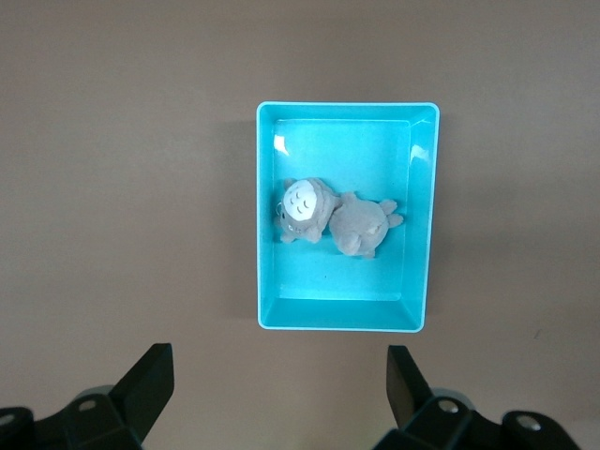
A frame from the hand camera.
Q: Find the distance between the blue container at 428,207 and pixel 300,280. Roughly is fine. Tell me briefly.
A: Just about 10 inches.
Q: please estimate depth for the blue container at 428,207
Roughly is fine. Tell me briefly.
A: Approximately 20 inches.
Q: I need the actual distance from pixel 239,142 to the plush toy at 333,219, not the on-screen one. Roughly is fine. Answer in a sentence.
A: They're about 8 inches apart.
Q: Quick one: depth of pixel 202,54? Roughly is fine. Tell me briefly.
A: 22 inches or so.
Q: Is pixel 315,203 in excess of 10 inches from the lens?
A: Yes
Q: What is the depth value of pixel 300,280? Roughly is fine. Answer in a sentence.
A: That's 25 inches.
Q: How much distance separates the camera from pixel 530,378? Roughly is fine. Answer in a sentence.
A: That's 25 inches.
